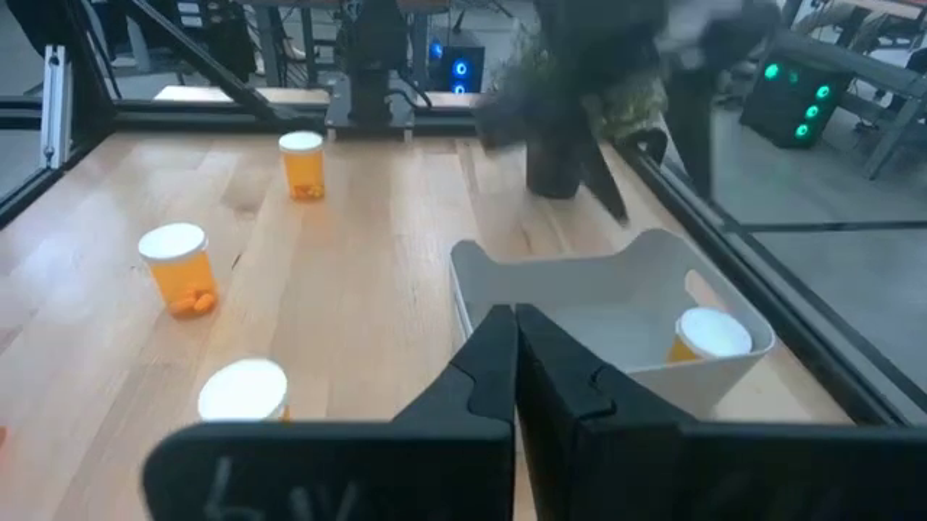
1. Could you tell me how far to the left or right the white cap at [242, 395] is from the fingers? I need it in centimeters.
left 13
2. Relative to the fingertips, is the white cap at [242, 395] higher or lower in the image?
lower
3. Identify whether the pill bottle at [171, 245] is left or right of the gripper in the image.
left
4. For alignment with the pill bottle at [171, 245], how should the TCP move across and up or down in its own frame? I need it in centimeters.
left 23, down 6
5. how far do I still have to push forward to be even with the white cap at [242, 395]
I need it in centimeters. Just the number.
11
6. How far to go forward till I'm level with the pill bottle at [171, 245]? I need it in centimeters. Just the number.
24
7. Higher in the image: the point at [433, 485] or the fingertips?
the fingertips
